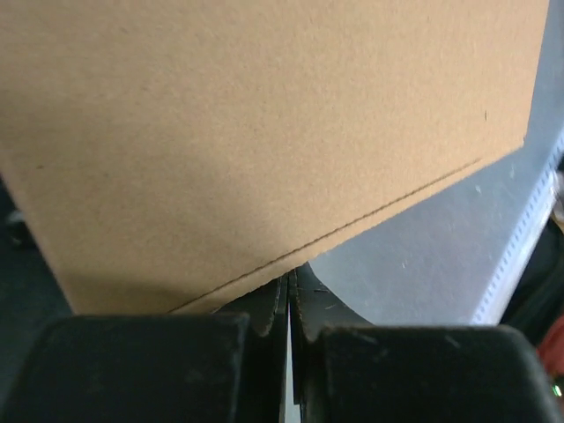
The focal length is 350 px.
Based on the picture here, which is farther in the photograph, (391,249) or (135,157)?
(391,249)

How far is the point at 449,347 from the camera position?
0.032 metres

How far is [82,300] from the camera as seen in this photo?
7.7cm

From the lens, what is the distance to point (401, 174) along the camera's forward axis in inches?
4.75

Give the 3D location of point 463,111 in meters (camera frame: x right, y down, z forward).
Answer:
(0.067, -0.038, 0.130)

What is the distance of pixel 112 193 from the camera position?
0.073 m

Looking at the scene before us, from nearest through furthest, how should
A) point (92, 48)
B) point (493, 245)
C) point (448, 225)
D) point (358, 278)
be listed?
point (92, 48) < point (358, 278) < point (448, 225) < point (493, 245)

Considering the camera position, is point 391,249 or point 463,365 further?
point 391,249

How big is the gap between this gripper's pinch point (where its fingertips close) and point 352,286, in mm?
107

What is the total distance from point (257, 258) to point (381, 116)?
0.191 feet

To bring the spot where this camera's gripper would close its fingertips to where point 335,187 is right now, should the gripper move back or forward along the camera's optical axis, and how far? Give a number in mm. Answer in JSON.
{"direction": "back", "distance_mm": 44}

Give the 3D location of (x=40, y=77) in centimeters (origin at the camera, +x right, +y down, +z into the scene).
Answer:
(-4.4, -2.4, 6.1)

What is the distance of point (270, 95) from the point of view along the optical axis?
8.6cm

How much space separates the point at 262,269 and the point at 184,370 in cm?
6.8

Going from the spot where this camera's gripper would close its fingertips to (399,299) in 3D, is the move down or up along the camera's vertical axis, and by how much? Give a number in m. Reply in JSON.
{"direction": "down", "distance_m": 0.054}

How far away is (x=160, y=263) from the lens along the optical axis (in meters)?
0.083

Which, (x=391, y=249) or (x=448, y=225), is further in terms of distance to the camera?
(x=448, y=225)

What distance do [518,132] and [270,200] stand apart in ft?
0.434

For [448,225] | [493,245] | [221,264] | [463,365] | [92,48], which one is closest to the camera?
[463,365]

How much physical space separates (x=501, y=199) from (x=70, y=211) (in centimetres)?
41.4

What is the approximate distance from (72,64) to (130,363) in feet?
0.189

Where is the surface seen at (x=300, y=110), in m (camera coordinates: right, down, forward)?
(0.004, -0.027, 0.092)

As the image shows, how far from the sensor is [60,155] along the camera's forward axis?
0.218ft

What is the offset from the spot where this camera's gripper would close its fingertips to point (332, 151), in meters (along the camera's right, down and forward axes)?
(0.013, -0.037, -0.048)

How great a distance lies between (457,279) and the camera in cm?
35.9

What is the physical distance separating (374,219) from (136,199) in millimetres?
77

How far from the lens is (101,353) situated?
0.105 ft
